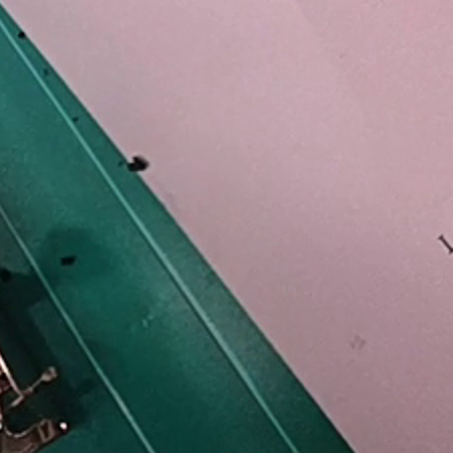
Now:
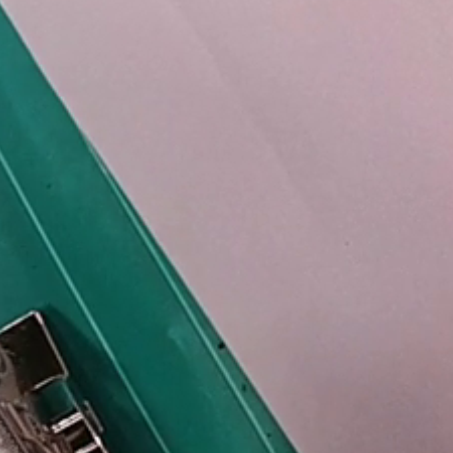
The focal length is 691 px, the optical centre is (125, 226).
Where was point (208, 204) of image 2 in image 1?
out of view
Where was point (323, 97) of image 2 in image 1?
out of view
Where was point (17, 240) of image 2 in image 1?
out of view
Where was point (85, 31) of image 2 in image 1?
out of view
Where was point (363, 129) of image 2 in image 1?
out of view
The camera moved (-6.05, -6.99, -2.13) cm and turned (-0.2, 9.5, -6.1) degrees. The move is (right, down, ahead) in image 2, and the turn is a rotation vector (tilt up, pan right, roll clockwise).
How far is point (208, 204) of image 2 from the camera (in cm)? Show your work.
Match in image 1: out of view, so can't triangulate
Estimated depth ~ 15.5 cm
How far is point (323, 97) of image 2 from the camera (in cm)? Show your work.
Match in image 1: out of view, so can't triangulate
Estimated depth ~ 15.2 cm
